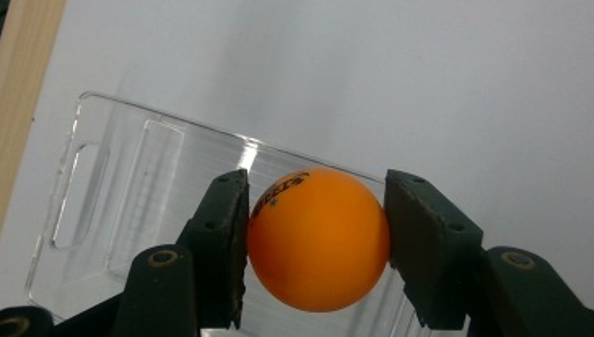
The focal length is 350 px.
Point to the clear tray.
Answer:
(116,217)

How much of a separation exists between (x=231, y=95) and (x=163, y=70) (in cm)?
7.0

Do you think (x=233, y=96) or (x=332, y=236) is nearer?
(x=332, y=236)

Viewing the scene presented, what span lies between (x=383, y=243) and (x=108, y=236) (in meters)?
0.311

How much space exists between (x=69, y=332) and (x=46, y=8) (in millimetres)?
417

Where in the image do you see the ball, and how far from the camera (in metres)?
(319, 240), 0.076 metres

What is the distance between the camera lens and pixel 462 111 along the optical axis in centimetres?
26.3

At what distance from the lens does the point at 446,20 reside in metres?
0.267

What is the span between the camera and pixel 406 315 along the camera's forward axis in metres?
0.266

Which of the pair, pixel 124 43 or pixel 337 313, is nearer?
pixel 337 313

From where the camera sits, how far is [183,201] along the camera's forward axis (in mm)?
305

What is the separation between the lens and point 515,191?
25.5cm

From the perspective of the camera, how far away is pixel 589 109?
24.7 cm

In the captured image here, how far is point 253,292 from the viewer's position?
0.290 m

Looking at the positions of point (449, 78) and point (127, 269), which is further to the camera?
point (127, 269)

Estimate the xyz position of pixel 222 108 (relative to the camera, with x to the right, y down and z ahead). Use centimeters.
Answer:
(-6.4, -5.1, 30.1)

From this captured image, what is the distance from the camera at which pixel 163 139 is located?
12.24 inches

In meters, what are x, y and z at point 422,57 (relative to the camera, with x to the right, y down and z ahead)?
(0.094, -0.083, 0.270)

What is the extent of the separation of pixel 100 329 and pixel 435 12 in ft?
0.950
